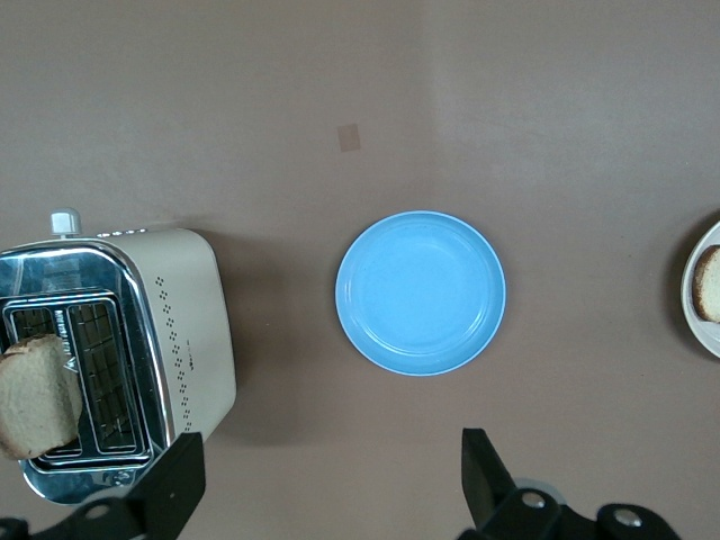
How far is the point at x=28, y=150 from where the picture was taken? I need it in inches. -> 21.1
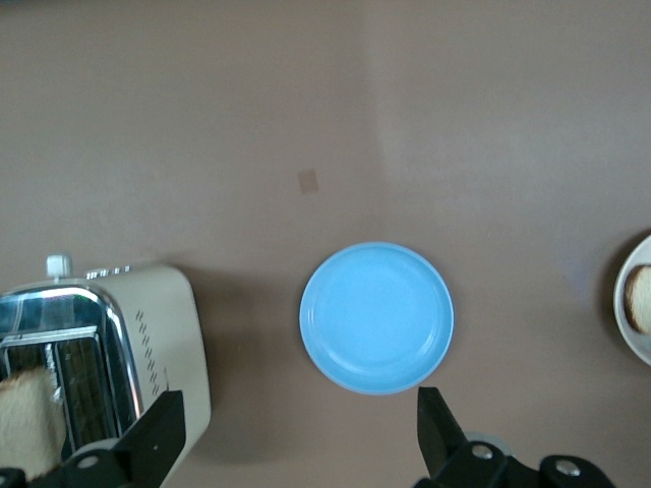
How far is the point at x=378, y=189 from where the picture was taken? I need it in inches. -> 20.6
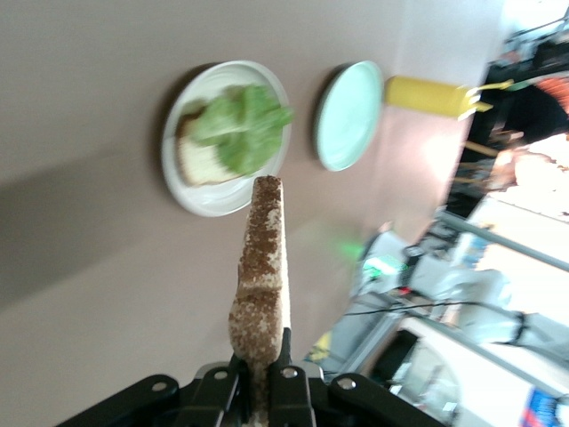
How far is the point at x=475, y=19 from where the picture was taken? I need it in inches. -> 40.8
